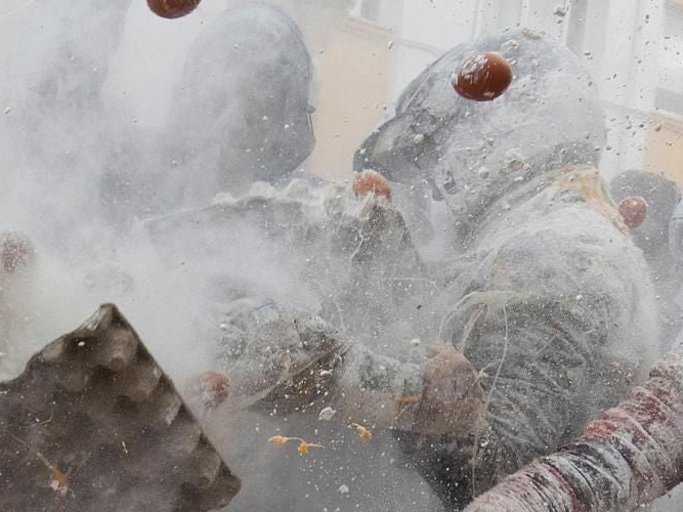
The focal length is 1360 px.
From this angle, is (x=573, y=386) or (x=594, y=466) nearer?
(x=594, y=466)

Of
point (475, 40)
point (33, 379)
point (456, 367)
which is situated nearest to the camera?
point (33, 379)

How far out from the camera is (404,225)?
11.5 feet

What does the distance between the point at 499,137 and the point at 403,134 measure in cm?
33

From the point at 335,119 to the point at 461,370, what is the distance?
4.41 feet

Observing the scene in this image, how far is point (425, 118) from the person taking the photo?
3906 mm

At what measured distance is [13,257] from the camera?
2632 millimetres

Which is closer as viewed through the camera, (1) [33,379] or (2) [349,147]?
(1) [33,379]

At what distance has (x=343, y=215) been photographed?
3.39 m

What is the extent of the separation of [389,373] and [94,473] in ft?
2.55

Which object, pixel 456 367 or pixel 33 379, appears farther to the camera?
pixel 456 367

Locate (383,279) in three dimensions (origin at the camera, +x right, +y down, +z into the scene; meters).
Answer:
(0.11, 0.06, 3.45)

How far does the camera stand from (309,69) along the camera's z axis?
4040 mm

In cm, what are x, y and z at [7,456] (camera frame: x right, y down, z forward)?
(-61, 37, 245)

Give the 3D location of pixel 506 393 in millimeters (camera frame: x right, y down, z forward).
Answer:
(389, 326, 3193)

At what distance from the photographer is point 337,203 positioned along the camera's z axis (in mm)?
3414

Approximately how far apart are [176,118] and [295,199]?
0.41 metres

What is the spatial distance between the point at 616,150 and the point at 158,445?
2.26 metres

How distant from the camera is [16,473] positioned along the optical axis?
2.48 m

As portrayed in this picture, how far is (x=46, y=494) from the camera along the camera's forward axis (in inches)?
99.6

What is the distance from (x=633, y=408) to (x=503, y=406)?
440mm

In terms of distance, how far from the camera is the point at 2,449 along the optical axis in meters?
2.44

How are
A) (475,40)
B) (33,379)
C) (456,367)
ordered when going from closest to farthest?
(33,379) → (456,367) → (475,40)
